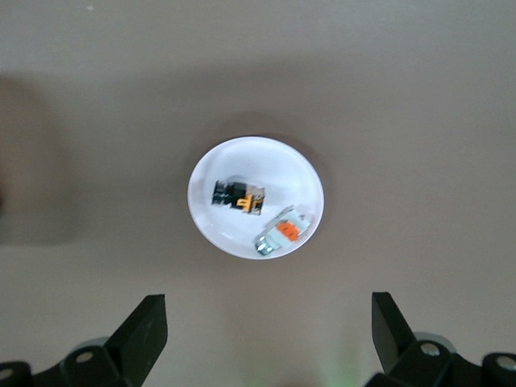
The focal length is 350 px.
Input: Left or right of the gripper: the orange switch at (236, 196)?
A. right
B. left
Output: B
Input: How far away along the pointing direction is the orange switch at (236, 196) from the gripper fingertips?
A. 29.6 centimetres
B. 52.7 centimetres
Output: A
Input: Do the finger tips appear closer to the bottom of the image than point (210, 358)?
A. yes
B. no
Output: B
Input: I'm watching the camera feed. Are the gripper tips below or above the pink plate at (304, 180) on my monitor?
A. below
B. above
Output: A
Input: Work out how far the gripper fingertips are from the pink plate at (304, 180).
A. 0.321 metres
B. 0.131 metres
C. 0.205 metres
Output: A
